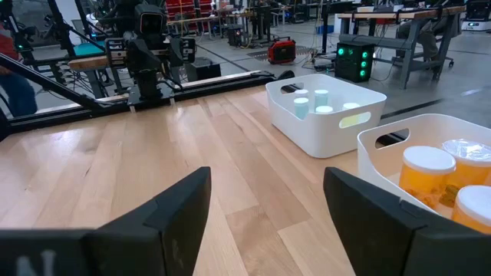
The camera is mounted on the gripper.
the white bin at [324, 140] left-right offset from the jaws: right: 0.110 m
lateral correction for the round white cap at [469, 152]: right: 0.228 m
fingertip approach offset of the white bin at [324, 140]: 0.258 m
